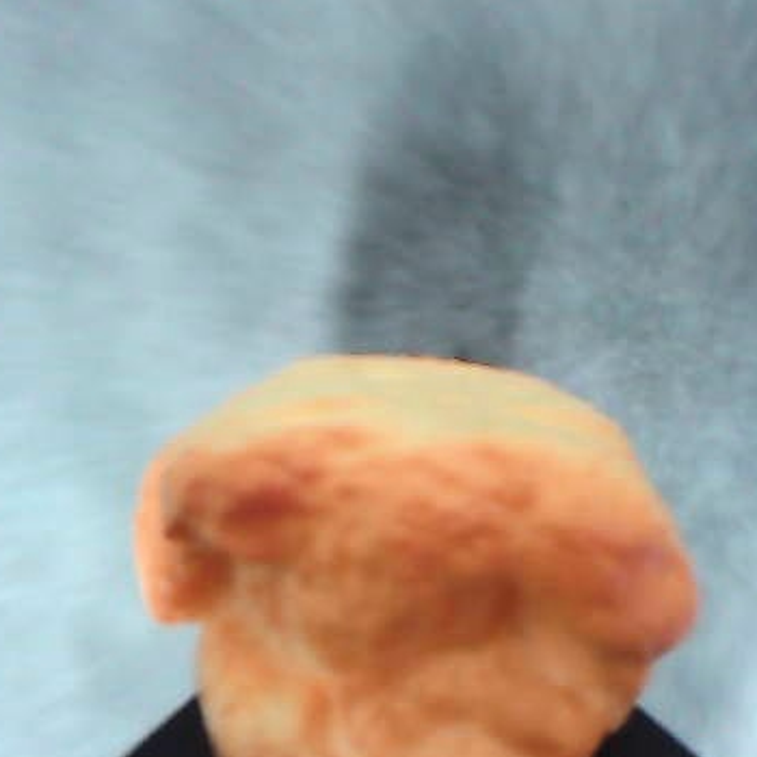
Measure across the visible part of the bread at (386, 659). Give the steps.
True span ≈ 4.2 cm
Endpoints: (211, 737), (676, 532)
Span in the image = sqrt((676 - 211)^2 + (737 - 532)^2) = 508 px
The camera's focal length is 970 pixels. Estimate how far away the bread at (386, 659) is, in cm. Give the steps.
Distance from the camera = focal length * true span / span in the image = 970 * 4.2 / 508 = 8.0 cm
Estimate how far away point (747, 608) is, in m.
0.14
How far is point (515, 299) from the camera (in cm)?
12.7
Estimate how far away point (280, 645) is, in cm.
7.8
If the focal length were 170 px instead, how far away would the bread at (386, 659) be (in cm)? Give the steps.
Distance from the camera = focal length * true span / span in the image = 170 * 4.2 / 508 = 1.4 cm
